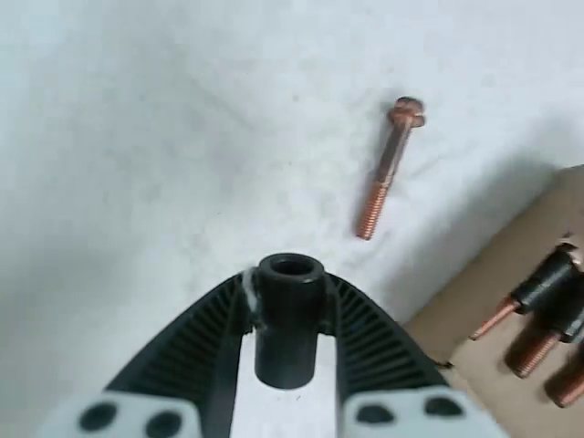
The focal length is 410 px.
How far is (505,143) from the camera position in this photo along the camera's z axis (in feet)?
0.709

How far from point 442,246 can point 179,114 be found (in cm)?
14.1

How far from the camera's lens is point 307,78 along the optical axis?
19.4 cm

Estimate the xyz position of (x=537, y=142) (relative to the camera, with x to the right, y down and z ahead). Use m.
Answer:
(0.127, -0.041, 0.221)

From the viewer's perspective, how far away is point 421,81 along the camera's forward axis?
207 mm

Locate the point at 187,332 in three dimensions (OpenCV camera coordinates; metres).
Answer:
(-0.027, 0.027, 0.100)

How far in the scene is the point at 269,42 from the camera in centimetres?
19.1

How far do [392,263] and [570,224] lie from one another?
7.8 centimetres

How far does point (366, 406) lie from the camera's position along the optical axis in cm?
7.6

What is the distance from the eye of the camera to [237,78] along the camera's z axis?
18.8cm

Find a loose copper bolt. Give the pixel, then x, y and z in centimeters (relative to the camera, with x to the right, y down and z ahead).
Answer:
(388, 168), at (4.2, -2.4, 19.5)

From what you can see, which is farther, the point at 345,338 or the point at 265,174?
the point at 265,174

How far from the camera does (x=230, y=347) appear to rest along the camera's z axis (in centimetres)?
10.2

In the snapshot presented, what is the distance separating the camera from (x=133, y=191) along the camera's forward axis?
0.586ft

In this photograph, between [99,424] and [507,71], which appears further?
[507,71]

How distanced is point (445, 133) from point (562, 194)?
6.5 centimetres

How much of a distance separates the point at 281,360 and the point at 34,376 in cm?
11.7

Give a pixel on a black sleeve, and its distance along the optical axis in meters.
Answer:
(290, 319), 0.117 meters

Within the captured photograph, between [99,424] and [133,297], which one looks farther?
[133,297]
